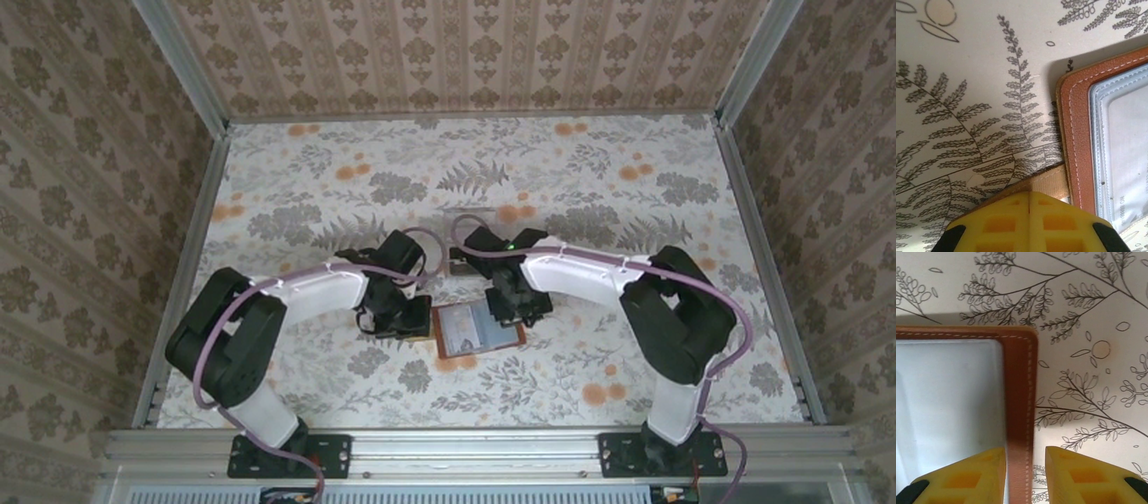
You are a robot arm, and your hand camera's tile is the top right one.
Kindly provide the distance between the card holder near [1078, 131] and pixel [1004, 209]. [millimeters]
41 mm
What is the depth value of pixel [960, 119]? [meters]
0.067 m
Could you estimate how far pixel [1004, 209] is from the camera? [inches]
2.9 in
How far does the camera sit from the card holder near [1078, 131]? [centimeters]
8.1 cm
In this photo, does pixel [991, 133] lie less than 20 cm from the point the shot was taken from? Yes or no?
yes
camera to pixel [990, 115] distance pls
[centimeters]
7.1 cm
